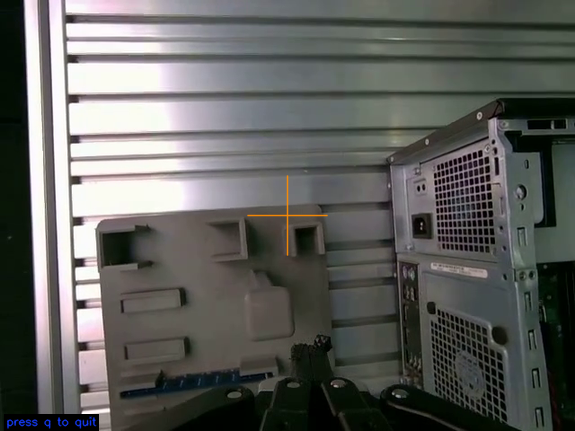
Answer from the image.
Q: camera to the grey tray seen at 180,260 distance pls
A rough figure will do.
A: 342 mm
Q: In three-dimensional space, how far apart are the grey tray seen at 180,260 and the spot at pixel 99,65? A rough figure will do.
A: 210 mm
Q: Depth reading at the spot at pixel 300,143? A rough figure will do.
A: 369 mm
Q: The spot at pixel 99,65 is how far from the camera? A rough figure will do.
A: 349 mm
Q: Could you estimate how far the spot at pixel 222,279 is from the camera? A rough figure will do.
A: 346 mm
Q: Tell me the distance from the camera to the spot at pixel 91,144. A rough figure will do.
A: 345 mm
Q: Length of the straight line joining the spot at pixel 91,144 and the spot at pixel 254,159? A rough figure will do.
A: 159 mm
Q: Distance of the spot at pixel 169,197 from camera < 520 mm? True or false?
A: True
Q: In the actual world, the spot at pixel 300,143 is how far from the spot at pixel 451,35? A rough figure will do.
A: 215 mm
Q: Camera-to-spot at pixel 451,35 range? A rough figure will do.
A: 395 mm
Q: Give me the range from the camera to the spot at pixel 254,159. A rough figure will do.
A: 362 mm
